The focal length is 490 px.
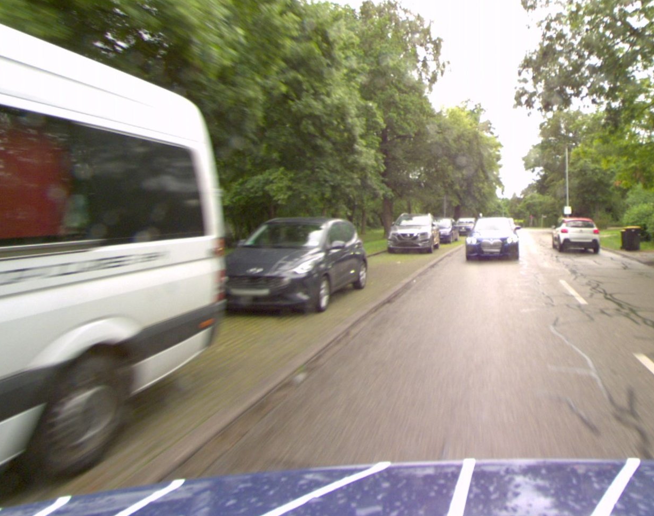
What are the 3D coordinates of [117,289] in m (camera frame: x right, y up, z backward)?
(-1.24, -0.19, -3.69)

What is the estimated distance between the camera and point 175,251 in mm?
4219

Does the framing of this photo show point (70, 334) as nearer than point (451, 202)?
Yes

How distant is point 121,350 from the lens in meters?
3.77

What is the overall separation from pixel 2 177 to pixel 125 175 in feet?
2.47

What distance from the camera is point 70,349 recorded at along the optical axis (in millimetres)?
3371

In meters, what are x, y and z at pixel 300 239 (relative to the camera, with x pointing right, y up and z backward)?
(-0.38, 0.40, -10.76)

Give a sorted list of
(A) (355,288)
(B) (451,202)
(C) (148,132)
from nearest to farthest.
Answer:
(C) (148,132)
(A) (355,288)
(B) (451,202)

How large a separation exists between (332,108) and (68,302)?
34.0 feet

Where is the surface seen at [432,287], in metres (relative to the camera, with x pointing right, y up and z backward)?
(2.52, -0.69, -11.07)

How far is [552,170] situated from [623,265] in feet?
174

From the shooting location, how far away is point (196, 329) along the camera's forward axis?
455 cm

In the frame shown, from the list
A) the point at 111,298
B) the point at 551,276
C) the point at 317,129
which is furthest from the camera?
the point at 317,129

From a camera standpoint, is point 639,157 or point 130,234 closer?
point 130,234

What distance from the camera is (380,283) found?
11980 millimetres

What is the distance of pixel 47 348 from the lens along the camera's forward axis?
3.25m

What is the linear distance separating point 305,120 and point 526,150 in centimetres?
6031

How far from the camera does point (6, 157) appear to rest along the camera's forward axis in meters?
3.13

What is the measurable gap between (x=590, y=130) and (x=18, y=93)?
5190 centimetres

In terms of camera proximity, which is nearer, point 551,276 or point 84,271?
point 84,271

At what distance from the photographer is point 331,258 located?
28.2 ft

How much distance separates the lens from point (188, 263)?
174 inches

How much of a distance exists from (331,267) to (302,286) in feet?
3.32
